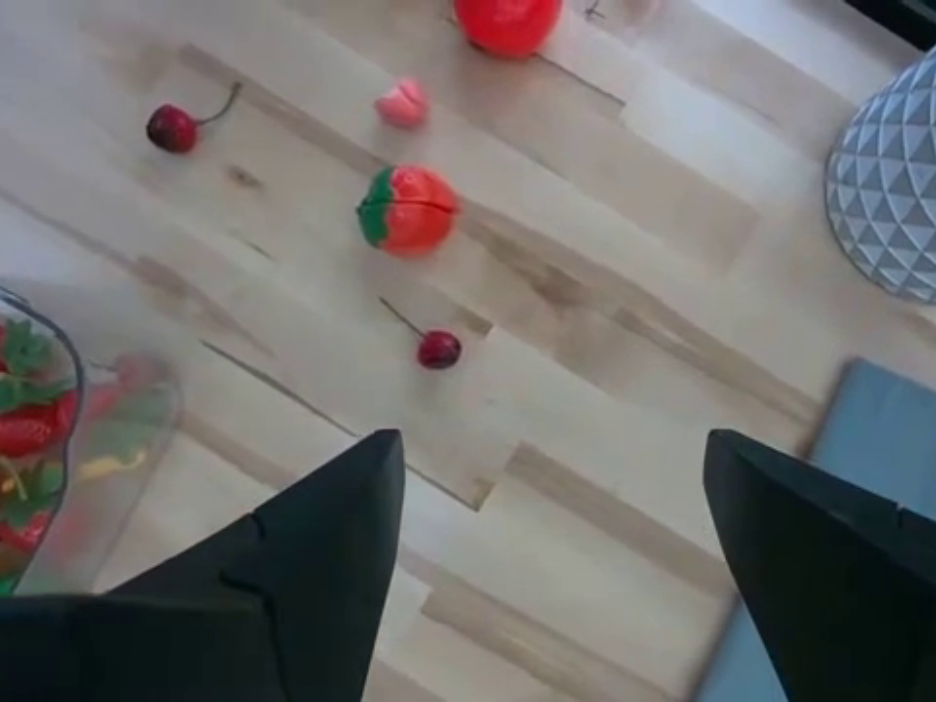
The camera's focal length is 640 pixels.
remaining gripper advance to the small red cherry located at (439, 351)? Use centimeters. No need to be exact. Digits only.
20
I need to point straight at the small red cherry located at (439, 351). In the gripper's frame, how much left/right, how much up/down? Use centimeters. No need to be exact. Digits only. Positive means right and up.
(-5, -6)
